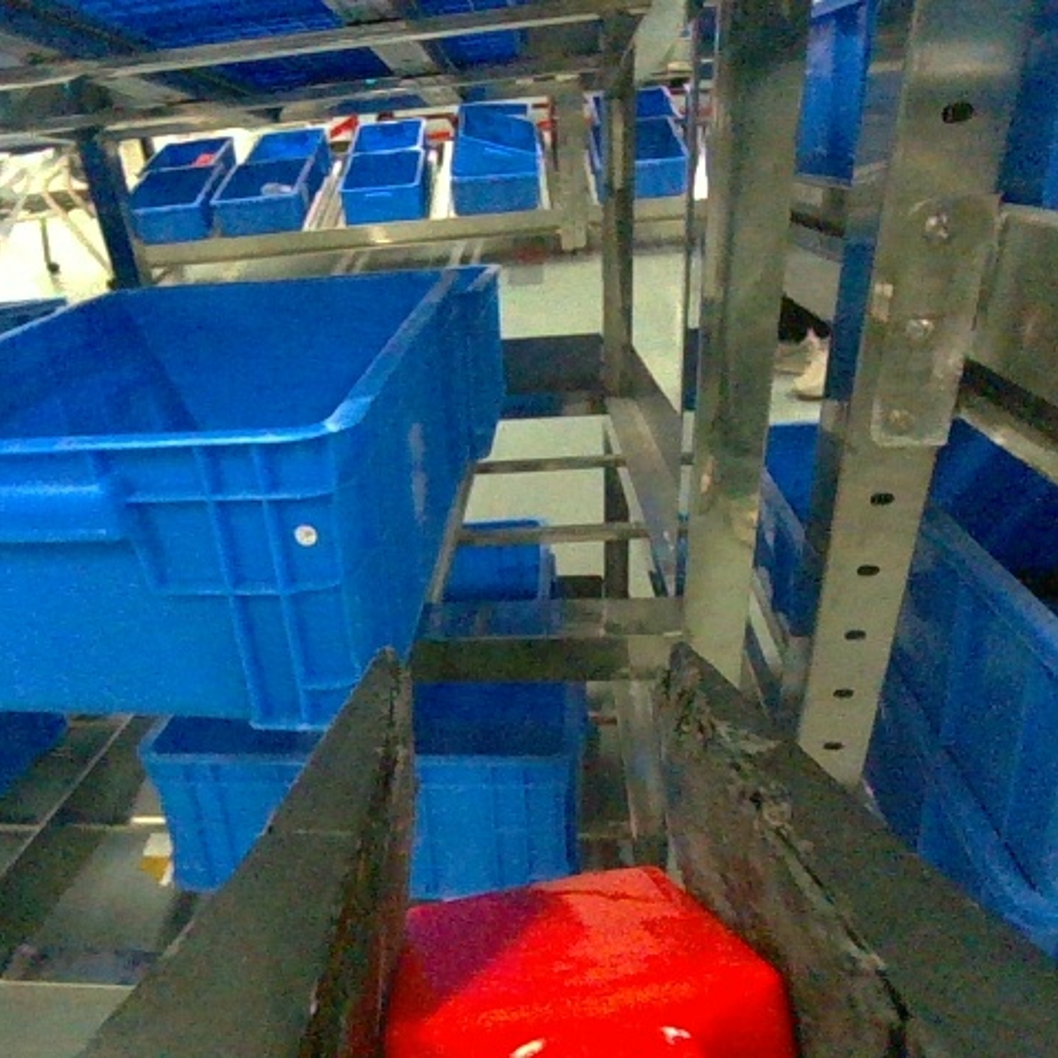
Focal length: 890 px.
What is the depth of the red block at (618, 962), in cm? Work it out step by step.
Actual span ~ 3.1 cm
Edge pixels: (400, 962), (768, 962)
Span in pixels = 768 - 400 = 368 px
Depth = focal length * actual span / span in pixels = 890 * 3.1 / 368 = 7.5 cm
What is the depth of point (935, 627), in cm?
65.7
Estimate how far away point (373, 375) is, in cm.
46.2
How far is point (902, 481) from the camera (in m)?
0.503
